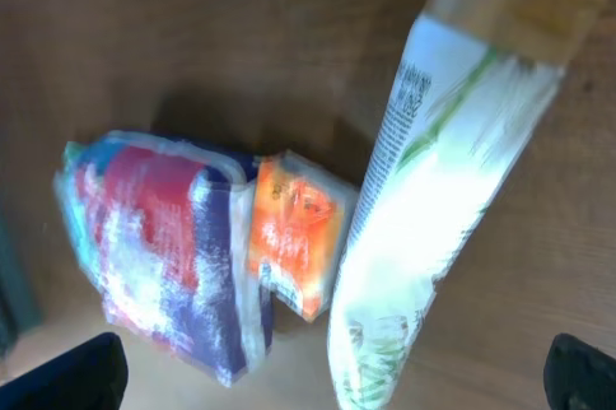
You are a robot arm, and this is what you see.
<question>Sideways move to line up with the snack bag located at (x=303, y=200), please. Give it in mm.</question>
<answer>left: 13 mm</answer>
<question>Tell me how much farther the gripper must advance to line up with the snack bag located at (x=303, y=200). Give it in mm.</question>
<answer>106 mm</answer>
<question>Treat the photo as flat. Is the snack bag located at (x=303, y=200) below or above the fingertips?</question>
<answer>above</answer>
